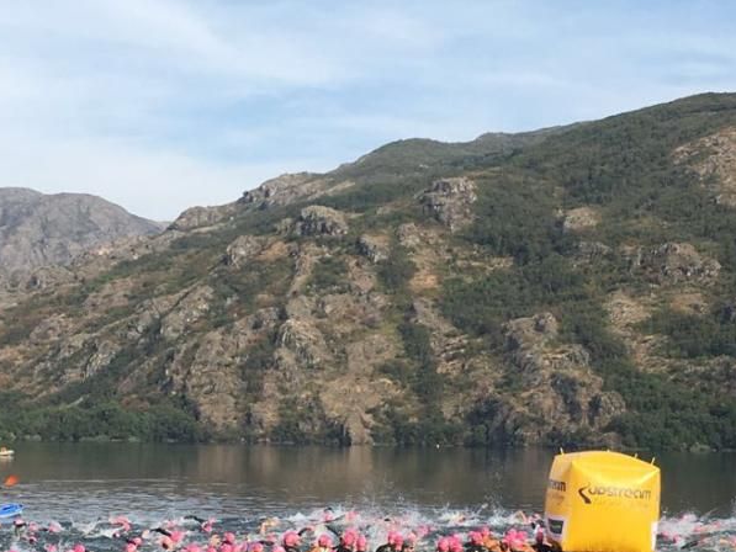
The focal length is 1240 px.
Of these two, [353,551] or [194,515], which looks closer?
[353,551]

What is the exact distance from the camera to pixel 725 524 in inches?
2498

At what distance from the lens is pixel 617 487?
45756 millimetres

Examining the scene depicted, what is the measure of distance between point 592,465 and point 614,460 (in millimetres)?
1209

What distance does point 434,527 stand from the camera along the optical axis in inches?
2509

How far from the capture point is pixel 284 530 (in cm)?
6189

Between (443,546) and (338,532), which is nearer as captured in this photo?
(443,546)

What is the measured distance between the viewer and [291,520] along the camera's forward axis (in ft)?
218

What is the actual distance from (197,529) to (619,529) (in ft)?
79.7

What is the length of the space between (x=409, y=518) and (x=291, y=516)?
706 cm

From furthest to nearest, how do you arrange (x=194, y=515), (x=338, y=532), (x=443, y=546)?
1. (x=194, y=515)
2. (x=338, y=532)
3. (x=443, y=546)

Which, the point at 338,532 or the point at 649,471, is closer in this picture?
the point at 649,471

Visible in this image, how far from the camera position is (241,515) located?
72.4 metres

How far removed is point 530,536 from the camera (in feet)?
193

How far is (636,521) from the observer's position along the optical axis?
4697 centimetres

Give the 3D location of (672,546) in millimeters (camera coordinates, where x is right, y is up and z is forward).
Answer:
(13560, -12054, 54826)

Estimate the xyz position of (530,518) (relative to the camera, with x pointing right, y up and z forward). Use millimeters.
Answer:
(8876, -13219, 67224)

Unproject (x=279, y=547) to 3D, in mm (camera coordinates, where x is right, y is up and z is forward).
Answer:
(-2889, -8852, 40080)

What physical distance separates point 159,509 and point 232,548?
31722 mm

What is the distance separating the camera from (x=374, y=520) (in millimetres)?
63684

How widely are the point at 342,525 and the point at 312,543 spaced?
7938mm

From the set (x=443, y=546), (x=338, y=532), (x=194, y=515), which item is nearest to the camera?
(x=443, y=546)

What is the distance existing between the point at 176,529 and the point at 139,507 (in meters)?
22.8
